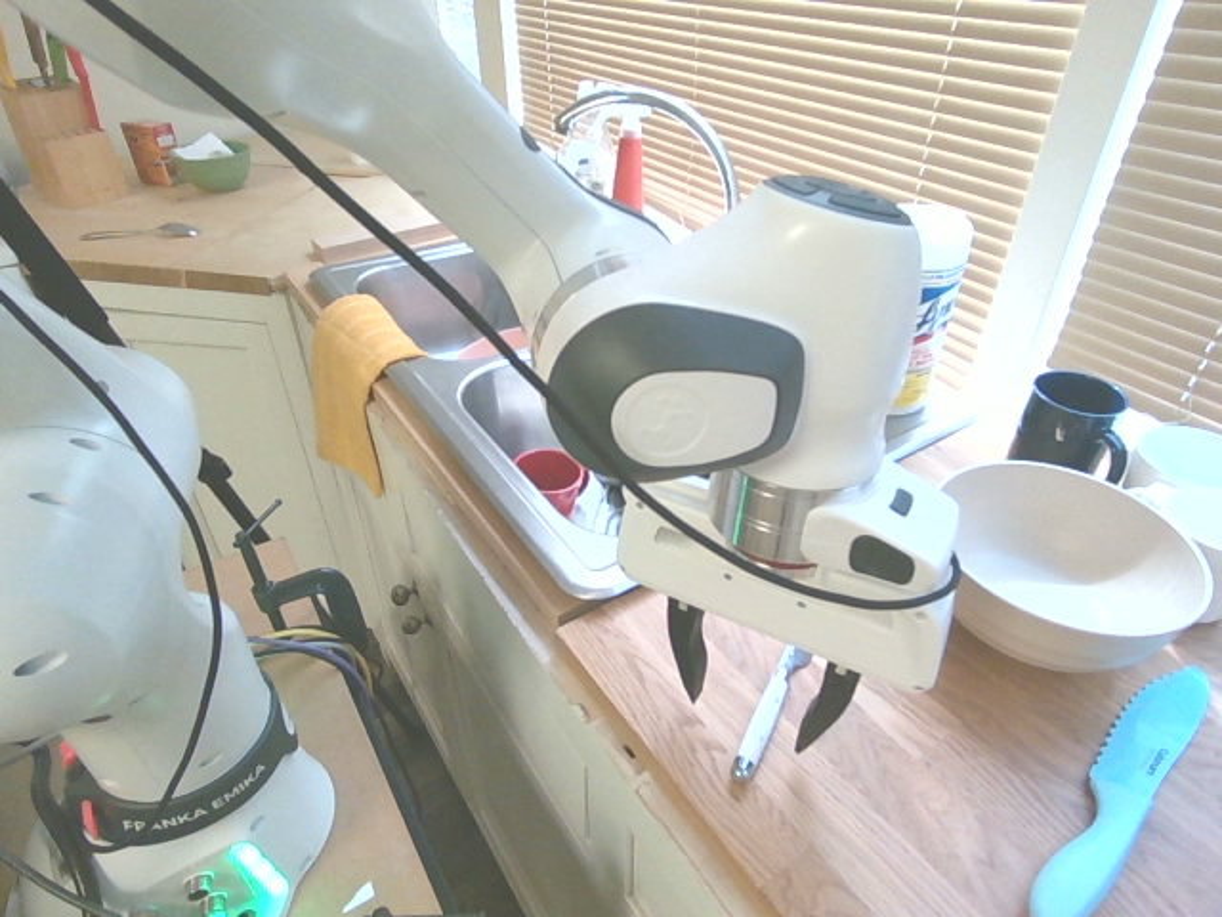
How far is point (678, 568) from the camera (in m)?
0.459
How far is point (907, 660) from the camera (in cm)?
40.2
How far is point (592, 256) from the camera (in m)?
0.349
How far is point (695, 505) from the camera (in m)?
0.432
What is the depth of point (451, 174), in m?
0.359
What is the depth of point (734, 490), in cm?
38.3
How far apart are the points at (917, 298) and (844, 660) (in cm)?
20.5
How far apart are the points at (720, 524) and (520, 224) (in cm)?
18.7
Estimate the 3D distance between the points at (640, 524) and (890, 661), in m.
0.158
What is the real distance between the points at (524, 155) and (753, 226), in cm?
12.5
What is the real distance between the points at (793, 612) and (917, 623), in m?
0.068
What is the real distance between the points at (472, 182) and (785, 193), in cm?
15.0
